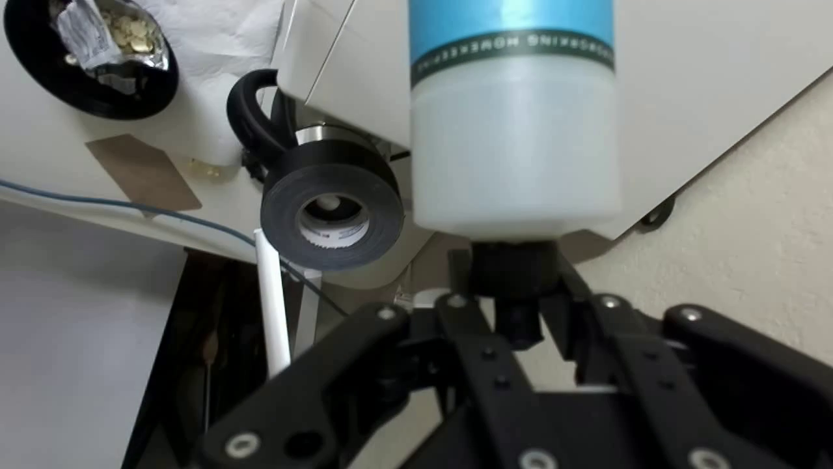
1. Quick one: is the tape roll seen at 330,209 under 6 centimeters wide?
No
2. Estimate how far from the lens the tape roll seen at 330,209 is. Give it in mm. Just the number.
540
